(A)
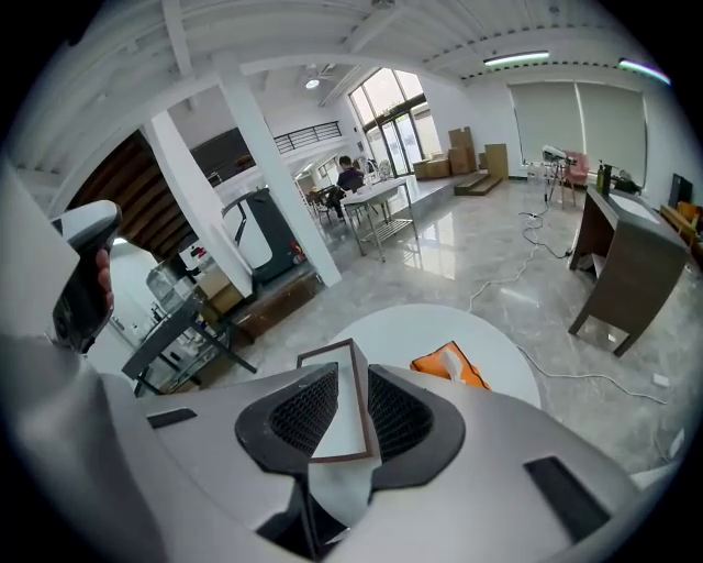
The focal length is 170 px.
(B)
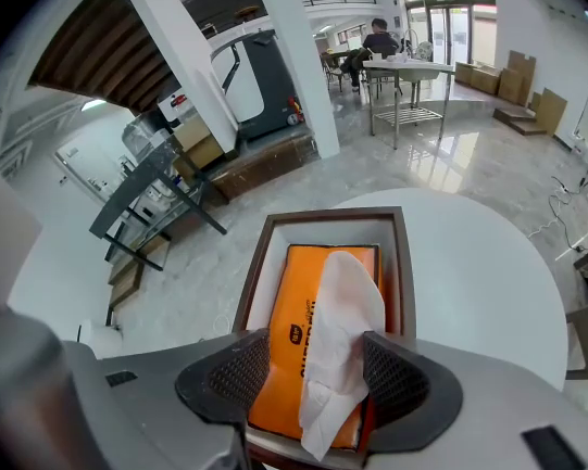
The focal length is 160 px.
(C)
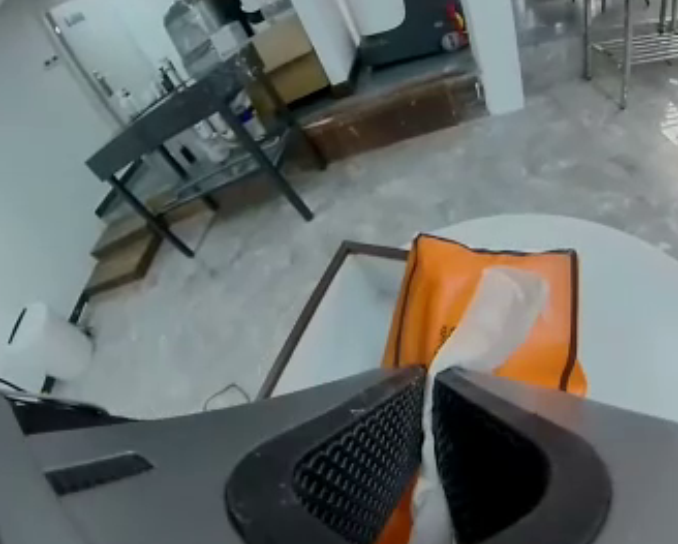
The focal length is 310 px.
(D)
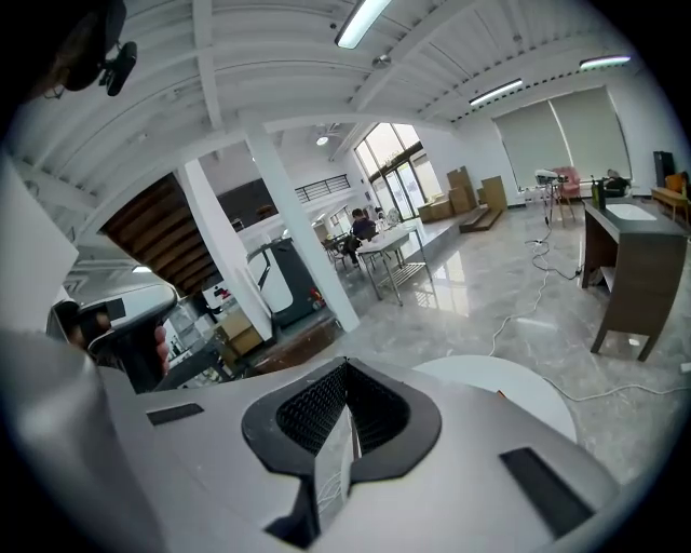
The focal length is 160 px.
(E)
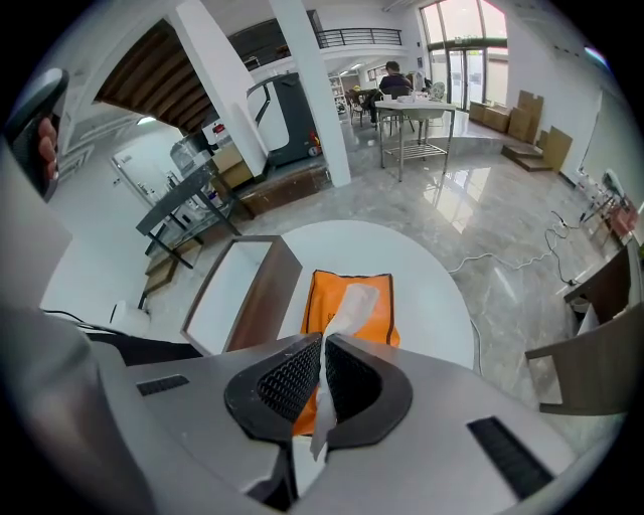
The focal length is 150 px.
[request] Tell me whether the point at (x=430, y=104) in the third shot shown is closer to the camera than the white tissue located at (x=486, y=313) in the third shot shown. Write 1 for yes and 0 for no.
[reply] 0
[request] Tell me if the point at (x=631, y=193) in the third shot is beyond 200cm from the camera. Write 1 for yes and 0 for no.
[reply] 0
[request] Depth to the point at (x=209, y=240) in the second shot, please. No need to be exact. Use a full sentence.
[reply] The z-distance from the camera to the point at (x=209, y=240) in the second shot is 147cm.
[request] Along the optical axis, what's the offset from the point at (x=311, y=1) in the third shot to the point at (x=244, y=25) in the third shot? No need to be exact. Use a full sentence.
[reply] Along the depth axis, the point at (x=244, y=25) in the third shot lies beyond the point at (x=311, y=1) in the third shot by 73cm.
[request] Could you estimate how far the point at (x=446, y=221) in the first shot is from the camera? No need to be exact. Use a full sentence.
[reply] Seen from the camera, the point at (x=446, y=221) in the first shot lies at a depth of 219cm.
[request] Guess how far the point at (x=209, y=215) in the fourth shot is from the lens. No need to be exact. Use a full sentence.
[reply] The distance from the camera to the point at (x=209, y=215) in the fourth shot is 162cm.
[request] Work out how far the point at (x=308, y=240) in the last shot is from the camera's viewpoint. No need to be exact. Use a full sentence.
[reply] The z-distance from the camera to the point at (x=308, y=240) in the last shot is 34cm.
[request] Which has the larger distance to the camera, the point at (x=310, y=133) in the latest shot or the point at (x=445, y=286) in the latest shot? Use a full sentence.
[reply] Depth comparison of the point at (x=310, y=133) in the latest shot and the point at (x=445, y=286) in the latest shot: the farther is the point at (x=310, y=133) in the latest shot.
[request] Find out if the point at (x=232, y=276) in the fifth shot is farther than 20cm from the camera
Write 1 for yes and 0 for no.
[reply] 1
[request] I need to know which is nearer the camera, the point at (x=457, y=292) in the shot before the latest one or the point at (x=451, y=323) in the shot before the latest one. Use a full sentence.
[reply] From the camera's viewpoint, the closer of the point at (x=457, y=292) in the shot before the latest one and the point at (x=451, y=323) in the shot before the latest one is the point at (x=451, y=323) in the shot before the latest one.
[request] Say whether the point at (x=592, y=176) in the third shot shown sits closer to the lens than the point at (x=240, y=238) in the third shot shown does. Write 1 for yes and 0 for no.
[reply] 1
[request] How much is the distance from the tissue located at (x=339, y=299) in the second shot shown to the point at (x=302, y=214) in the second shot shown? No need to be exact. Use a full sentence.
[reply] The distance separating the tissue located at (x=339, y=299) in the second shot shown and the point at (x=302, y=214) in the second shot shown is roughly 8cm.
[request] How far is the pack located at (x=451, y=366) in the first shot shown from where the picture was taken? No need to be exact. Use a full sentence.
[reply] The depth of the pack located at (x=451, y=366) in the first shot shown is 20cm.
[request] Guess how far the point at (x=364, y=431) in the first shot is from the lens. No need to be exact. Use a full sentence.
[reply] Measured from the camera, the point at (x=364, y=431) in the first shot is 18cm away.
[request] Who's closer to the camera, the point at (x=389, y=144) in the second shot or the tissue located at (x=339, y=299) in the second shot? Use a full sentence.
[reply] For the point at (x=389, y=144) in the second shot versus the tissue located at (x=339, y=299) in the second shot, closer to the camera is the tissue located at (x=339, y=299) in the second shot.
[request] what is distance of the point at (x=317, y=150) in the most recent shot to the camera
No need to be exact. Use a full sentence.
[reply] The estimated depth of the point at (x=317, y=150) in the most recent shot from the camera is 161cm.
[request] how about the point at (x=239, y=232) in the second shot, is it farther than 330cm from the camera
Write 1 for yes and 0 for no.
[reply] 0
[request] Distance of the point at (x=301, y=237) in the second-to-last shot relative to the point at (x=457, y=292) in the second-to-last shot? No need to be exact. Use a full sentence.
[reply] The segment joining the point at (x=457, y=292) in the second-to-last shot and the point at (x=301, y=237) in the second-to-last shot has a length of 177cm.
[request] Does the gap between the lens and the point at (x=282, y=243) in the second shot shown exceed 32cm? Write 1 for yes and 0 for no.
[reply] 0
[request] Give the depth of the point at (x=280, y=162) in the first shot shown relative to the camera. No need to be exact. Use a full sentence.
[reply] The depth of the point at (x=280, y=162) in the first shot shown is 124cm.
